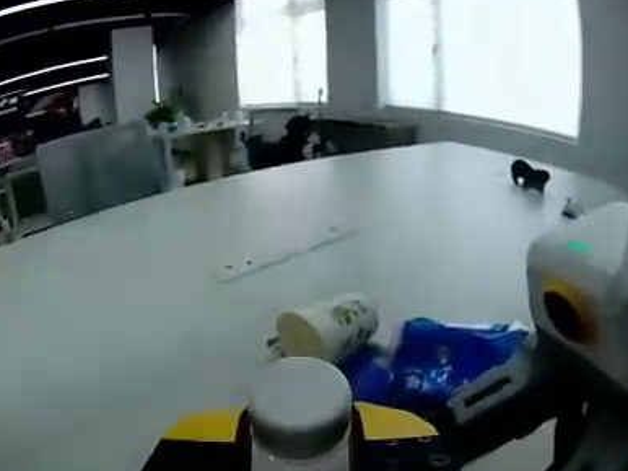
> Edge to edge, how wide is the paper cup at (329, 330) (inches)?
around 2.2 inches
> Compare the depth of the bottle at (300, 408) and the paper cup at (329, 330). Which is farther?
the paper cup
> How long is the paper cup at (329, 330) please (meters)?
around 0.098 meters
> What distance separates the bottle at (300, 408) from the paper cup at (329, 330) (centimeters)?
around 19.5 centimeters
